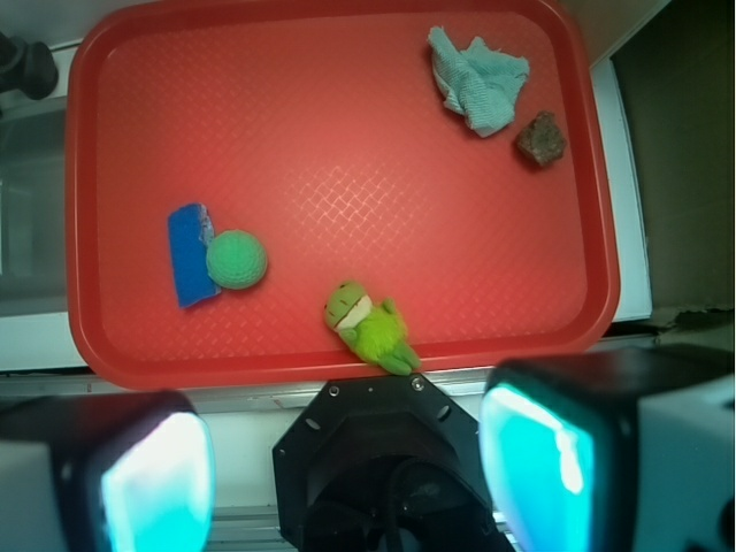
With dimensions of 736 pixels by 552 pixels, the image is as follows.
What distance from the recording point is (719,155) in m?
0.219

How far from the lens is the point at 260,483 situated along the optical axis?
0.275m

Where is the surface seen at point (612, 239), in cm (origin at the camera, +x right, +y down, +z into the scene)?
(20.0, -3.2, 27.8)

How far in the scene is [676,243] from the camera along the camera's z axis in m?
0.267

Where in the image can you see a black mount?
(378,459)

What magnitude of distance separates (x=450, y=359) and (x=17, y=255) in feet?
1.149

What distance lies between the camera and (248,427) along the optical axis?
0.277 m

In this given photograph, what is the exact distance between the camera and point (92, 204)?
28.3cm

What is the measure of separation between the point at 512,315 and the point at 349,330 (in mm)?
128

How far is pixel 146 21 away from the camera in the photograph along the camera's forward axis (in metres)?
0.287

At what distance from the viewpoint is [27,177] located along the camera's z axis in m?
0.290

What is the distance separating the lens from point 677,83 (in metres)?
0.242

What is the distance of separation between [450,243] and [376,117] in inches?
4.46

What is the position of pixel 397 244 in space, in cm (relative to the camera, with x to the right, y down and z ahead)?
(3.6, -2.8, 28.7)

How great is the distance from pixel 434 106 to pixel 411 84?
0.025m
